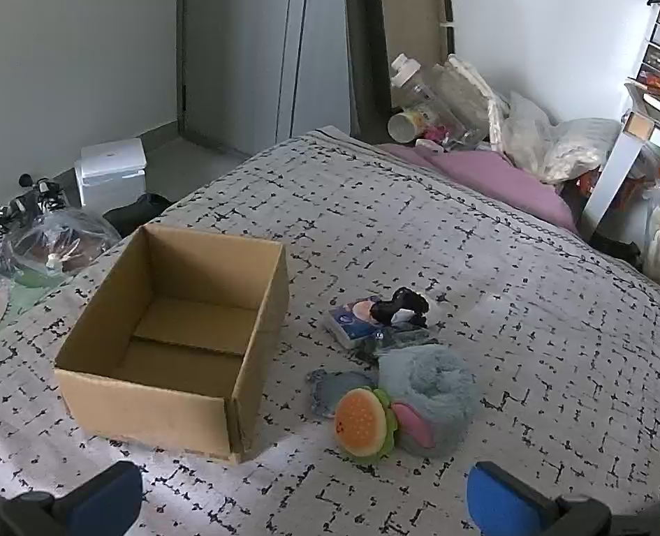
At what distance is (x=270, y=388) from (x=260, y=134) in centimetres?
131.3

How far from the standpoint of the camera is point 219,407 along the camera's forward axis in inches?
13.73

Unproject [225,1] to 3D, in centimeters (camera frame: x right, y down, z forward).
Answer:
(-31.1, -85.0, 146.0)

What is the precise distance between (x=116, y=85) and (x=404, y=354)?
57.49 inches

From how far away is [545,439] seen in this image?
447mm

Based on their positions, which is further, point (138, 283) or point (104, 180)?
point (104, 180)

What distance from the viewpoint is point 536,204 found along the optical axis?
32.15 inches

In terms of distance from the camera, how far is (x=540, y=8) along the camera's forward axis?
100.8 cm

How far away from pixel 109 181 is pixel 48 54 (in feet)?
1.406

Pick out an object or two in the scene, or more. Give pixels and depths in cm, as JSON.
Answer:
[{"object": "white bin", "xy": [114, 171], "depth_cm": 136.5}, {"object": "small grey cloth", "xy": [337, 385], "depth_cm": 47.0}, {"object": "burger plush", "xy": [360, 423], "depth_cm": 41.0}, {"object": "rolled blue fluffy towel", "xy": [429, 392], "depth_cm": 41.8}, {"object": "bed cover", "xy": [522, 310], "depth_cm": 59.6}, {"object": "blue packet", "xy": [348, 325], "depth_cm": 52.2}]

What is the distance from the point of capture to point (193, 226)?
64.8 cm

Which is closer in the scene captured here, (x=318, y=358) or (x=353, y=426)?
(x=353, y=426)

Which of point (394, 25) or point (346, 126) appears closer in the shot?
point (394, 25)

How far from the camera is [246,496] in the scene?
38.7 centimetres

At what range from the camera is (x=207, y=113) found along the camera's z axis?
173.4cm

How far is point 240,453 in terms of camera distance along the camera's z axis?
39.4 centimetres

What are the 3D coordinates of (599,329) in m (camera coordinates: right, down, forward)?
(0.340, 0.068, 0.591)

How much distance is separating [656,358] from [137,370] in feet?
2.003
